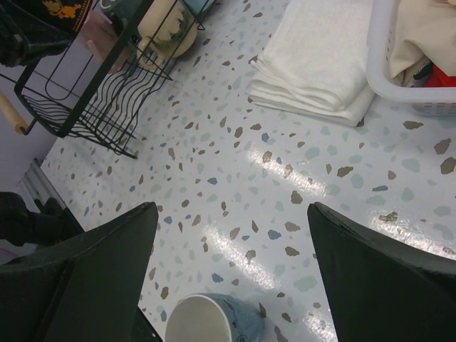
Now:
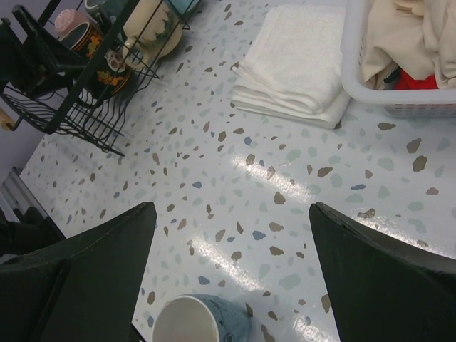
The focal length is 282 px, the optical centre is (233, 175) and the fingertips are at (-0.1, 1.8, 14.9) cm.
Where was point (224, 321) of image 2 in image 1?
[237, 322]
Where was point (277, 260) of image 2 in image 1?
[292, 261]
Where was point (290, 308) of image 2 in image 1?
[304, 310]
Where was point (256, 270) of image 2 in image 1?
[270, 270]
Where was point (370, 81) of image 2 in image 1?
[397, 77]
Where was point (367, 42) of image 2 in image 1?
[396, 35]
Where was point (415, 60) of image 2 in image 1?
[450, 54]
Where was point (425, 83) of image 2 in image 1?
out of view
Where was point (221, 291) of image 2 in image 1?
[235, 289]
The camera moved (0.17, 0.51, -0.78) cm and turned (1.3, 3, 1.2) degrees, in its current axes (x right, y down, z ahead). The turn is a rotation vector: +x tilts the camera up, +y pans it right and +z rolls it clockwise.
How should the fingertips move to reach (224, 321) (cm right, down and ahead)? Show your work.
Match in image 1: (237, 322)
Lens distortion: small
Corrected for the turn = (237, 322) rotated by (-1.3, -3, -1.2) degrees = (225, 330)
Disparity in y = 330 − 321 = 9 px, too small to triangulate
Depth by eye ≈ 27.2 cm
Right of the camera = (x − centre x) × depth / focal length = (224 − 233) × 27.2 / 282 = -0.9 cm
Down from the camera = (y − centre y) × depth / focal length = (321 − 175) × 27.2 / 282 = 14.1 cm
From the fingertips = (right, down, depth) − fingertips = (-0.9, 14.1, 27.2) − (-0.1, 1.8, 14.9) = (-0.8, 12.3, 12.3) cm
If I closed now, would that point be between the fingertips? no
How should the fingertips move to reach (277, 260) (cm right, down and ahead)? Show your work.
Match in image 1: (292, 261)
Lens distortion: small
Corrected for the turn = (292, 261) rotated by (-1.3, -3, -1.2) degrees = (279, 266)
Disparity in y = 266 − 260 = 6 px, too small to triangulate
Depth by eye ≈ 35.6 cm
Right of the camera = (x − centre x) × depth / focal length = (277 − 233) × 35.6 / 282 = 5.6 cm
Down from the camera = (y − centre y) × depth / focal length = (260 − 175) × 35.6 / 282 = 10.7 cm
From the fingertips = (right, down, depth) − fingertips = (5.6, 10.7, 35.6) − (-0.1, 1.8, 14.9) = (5.7, 8.9, 20.7) cm
If I closed now, would that point be between the fingertips? no
